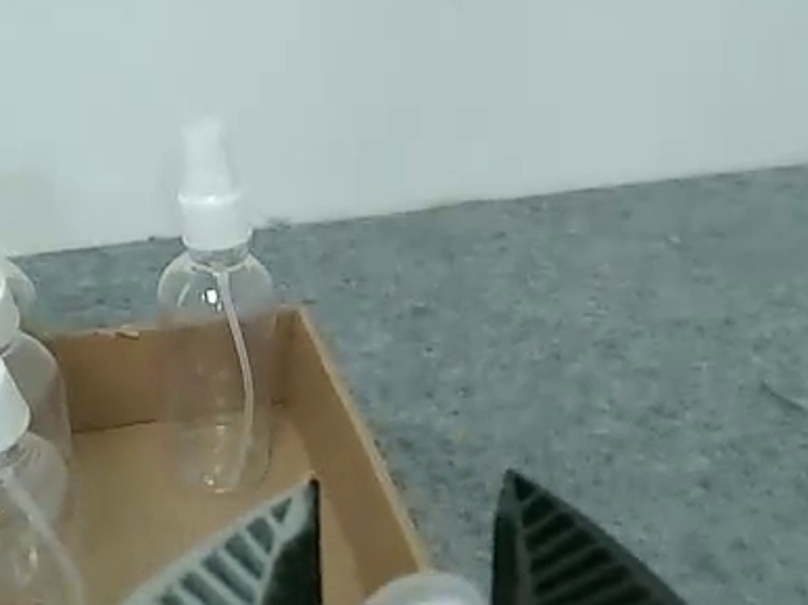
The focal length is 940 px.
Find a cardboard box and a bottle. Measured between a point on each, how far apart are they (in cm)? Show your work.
Cardboard box: at (140, 518), depth: about 40.7 cm
Bottle: at (216, 293), depth: about 36.9 cm
Gap across the image: about 10.3 cm
Depth gap = 40.7 - 36.9 = 3.8 cm
Straight-line distance = sqrt(gap across the image^2 + depth gap^2) = sqrt(10.3^2 + 3.8^2) = 11.0 cm
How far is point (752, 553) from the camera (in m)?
0.424
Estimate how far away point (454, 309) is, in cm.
54.5
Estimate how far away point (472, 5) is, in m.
0.572
